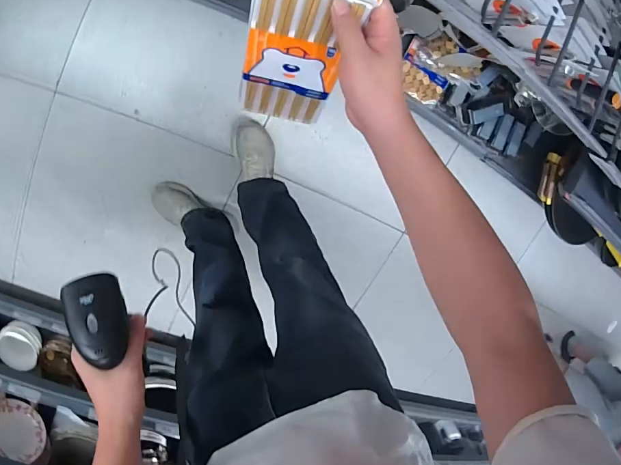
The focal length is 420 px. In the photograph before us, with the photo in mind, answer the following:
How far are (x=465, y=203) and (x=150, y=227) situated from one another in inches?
39.39

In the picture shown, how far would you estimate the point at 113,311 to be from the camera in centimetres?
36.5

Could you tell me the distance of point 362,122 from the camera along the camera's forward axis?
38.4 cm

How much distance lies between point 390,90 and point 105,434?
42.7cm

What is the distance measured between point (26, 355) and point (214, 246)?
720 mm

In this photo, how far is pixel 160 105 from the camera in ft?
3.485

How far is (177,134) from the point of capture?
43.28 inches

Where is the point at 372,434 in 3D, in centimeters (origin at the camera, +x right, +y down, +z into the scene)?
(7.8, 23.9, 45.8)

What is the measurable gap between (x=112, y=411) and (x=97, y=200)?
91.4cm

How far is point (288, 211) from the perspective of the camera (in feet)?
3.338

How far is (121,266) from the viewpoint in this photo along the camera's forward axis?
1.185m

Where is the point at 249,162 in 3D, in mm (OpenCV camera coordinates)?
(-166, -194, 1142)

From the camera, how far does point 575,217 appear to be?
3.854 ft

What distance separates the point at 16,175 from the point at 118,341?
1001 mm

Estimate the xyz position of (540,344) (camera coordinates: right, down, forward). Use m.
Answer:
(0.201, 0.091, 0.316)

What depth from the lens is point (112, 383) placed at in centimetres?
35.5

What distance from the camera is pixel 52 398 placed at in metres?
0.957
